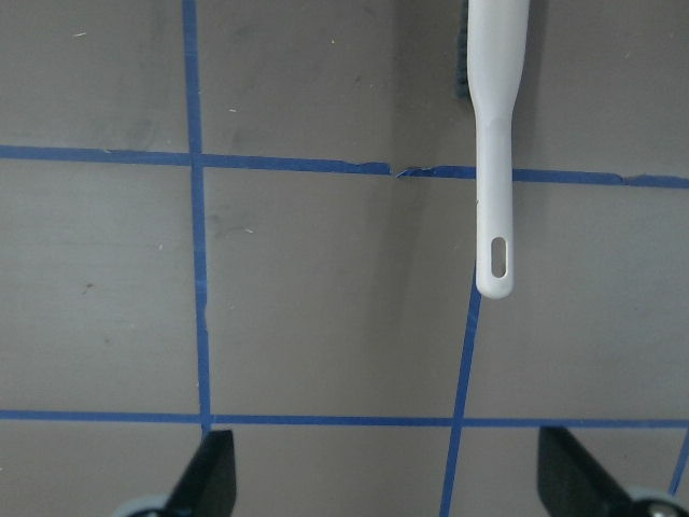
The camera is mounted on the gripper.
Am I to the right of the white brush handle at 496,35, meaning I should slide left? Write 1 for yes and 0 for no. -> 0
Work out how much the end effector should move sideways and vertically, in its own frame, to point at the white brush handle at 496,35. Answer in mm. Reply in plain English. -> In the gripper frame, pointing the fingers straight at the white brush handle at 496,35 calls for a shift of 83 millimetres right and 185 millimetres up.
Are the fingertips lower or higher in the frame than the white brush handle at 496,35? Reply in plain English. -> In the frame, the fingertips appear lower than the white brush handle at 496,35.
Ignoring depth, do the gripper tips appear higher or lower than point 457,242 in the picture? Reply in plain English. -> In the picture, the gripper tips appear lower than point 457,242.
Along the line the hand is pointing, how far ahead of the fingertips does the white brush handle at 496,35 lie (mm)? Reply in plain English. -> The gripper's remaining advance to be level with the white brush handle at 496,35 is 183 millimetres.
